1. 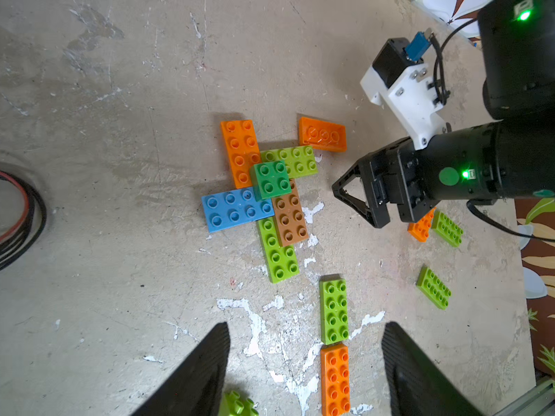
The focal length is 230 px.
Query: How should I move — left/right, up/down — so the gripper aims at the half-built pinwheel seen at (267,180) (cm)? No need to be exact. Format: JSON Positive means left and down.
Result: {"left_cm": 4, "down_cm": -1}
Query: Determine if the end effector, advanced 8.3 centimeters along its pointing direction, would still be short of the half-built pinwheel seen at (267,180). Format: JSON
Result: {"estimate": true}
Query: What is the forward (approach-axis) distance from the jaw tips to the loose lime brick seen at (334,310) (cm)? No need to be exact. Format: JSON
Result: {"estimate_cm": 13}
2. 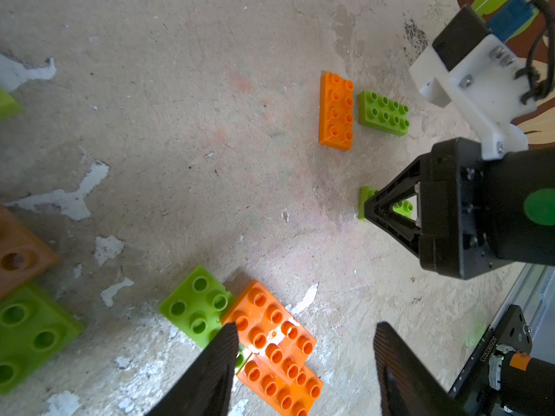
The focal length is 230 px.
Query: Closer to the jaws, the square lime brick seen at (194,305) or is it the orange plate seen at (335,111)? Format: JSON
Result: {"estimate": "square lime brick"}
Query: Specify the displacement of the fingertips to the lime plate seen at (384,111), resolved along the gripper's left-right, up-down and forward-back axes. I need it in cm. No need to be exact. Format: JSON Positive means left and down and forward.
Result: {"left_cm": -8, "down_cm": -6, "forward_cm": 20}
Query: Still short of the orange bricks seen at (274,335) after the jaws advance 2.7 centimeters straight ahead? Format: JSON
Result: {"estimate": true}
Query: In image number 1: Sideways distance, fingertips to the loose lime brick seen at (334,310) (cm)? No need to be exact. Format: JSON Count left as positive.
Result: {"left_cm": -3}
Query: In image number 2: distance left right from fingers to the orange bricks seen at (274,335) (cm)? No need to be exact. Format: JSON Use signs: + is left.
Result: {"left_cm": 2}
